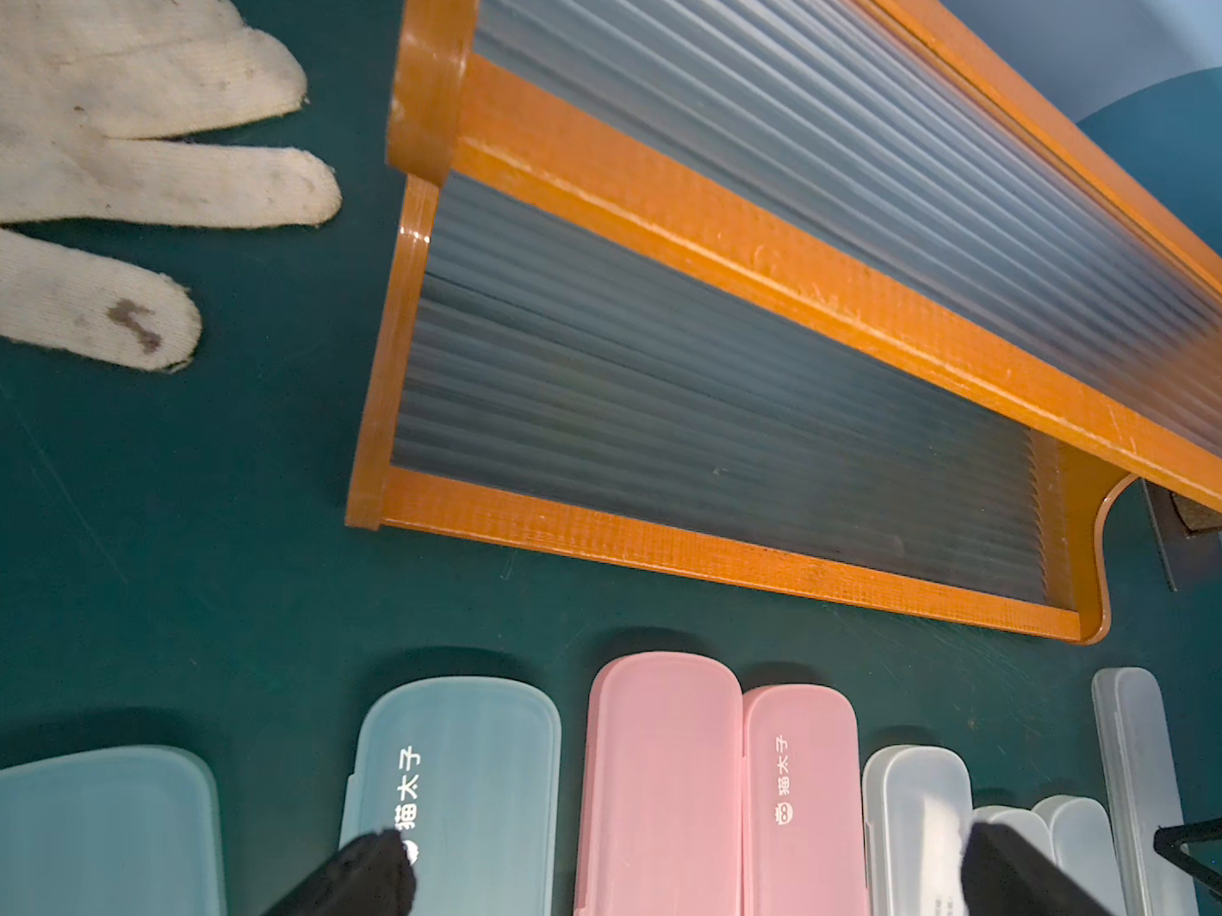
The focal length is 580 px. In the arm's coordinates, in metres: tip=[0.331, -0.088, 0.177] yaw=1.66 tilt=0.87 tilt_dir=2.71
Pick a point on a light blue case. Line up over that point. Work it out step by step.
Light blue case: at (459, 740)
Where the gripper would land: (491, 742)
Error right in the image ~ -0.012 m
Error up in the image ~ 0.002 m
Image right, in the arm's axes = (cos(yaw), sin(yaw)) = (cos(1.66), sin(1.66)) = (-0.089, 0.996)
Image up, in the arm's axes = (-sin(yaw), cos(yaw)) = (-0.996, -0.089)
Move = error right * image right + error up * image up = -0.012 * (-0.089, 0.996) + 0.002 * (-0.996, -0.089) = (-0.001, -0.012) m
Target = tip + move = (0.331, -0.088) + (-0.001, -0.012) = (0.330, -0.100) m
Length of the move = sqrt((-0.001)**2 + (-0.012)**2) = 0.012 m
Already lined up (within 0.02 m)? 0.012 < 0.02, so yes
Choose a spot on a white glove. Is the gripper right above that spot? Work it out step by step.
White glove: at (34, 73)
Where the gripper would land: (491, 742)
Error right in the image ~ -0.166 m
Error up in the image ~ 0.212 m
Image right, in the arm's axes = (cos(yaw), sin(yaw)) = (cos(1.66), sin(1.66)) = (-0.089, 0.996)
Image up, in the arm's axes = (-sin(yaw), cos(yaw)) = (-0.996, -0.089)
Move = error right * image right + error up * image up = -0.166 * (-0.089, 0.996) + 0.212 * (-0.996, -0.089) = (-0.196, -0.184) m
Target = tip + move = (0.331, -0.088) + (-0.196, -0.184) = (0.135, -0.272) m
Length of the move = sqrt((-0.196)**2 + (-0.184)**2) = 0.269 m
Lined up (within 0.02 m)? 0.269 >= 0.02, so no
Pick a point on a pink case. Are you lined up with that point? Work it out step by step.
Pink case: at (803, 805)
Where the gripper would land: (491, 742)
Error right in the image ~ 0.153 m
Error up in the image ~ -0.037 m
Image right, in the arm's axes = (cos(yaw), sin(yaw)) = (cos(1.66), sin(1.66)) = (-0.089, 0.996)
Image up, in the arm's axes = (-sin(yaw), cos(yaw)) = (-0.996, -0.089)
Move = error right * image right + error up * image up = 0.153 * (-0.089, 0.996) + (-0.037) * (-0.996, -0.089) = (0.023, 0.156) m
Target = tip + move = (0.331, -0.088) + (0.023, 0.156) = (0.354, 0.068) m
Length of the move = sqrt(0.023**2 + 0.156**2) = 0.158 m
Lined up (within 0.02 m)? 0.158 >= 0.02, so no
